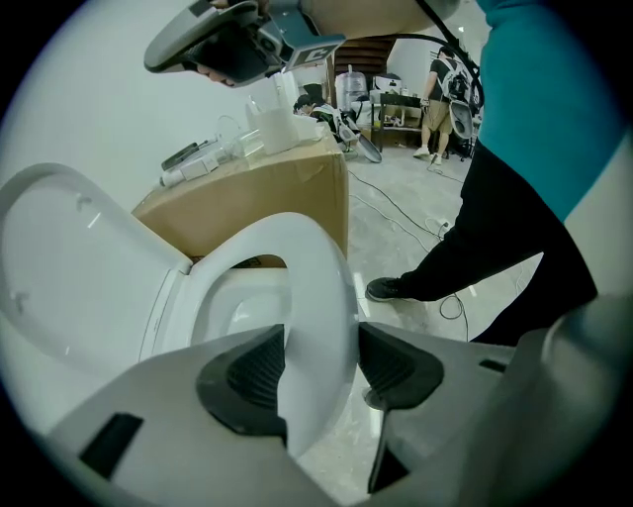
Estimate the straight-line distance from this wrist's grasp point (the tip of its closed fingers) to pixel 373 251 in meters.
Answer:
0.823

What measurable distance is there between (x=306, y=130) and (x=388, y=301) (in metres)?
0.754

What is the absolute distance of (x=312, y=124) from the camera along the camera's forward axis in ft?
0.967

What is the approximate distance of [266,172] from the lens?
24.2cm

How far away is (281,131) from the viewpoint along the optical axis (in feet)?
0.951

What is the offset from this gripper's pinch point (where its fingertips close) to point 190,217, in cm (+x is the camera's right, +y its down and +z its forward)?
(-32.4, -13.9, 18.9)

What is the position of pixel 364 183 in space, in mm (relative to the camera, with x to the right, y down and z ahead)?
(442, -660, 1338)

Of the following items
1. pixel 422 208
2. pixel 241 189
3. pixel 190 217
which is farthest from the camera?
pixel 422 208

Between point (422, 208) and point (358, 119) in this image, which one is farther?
point (358, 119)

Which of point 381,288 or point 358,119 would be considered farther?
point 358,119

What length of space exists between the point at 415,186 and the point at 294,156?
1.455 m

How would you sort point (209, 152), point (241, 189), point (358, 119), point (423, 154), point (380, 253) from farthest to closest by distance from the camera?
point (358, 119) > point (423, 154) > point (380, 253) > point (209, 152) > point (241, 189)

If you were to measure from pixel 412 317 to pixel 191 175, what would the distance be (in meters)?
1.043

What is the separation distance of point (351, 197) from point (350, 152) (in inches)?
50.84

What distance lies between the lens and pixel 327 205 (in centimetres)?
29.8

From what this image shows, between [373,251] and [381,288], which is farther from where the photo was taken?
[373,251]

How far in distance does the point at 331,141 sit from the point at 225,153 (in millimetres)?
371

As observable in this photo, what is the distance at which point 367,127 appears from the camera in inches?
82.96

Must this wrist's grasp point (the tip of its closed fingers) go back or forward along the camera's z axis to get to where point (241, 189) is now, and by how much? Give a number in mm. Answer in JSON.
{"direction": "forward", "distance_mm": 152}

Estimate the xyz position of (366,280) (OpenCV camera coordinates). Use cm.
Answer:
(25.2, 15.1, 76.1)

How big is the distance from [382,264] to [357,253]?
0.156 meters

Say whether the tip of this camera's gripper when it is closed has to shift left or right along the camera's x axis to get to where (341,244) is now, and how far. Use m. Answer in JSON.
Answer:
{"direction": "right", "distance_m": 0.056}

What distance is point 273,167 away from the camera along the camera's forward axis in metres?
0.237

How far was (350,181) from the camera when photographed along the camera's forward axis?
1396 millimetres

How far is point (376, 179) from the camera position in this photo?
1.371 meters

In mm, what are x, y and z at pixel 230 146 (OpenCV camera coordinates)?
(-286, -347, 388)

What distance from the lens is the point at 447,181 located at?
1.244 meters
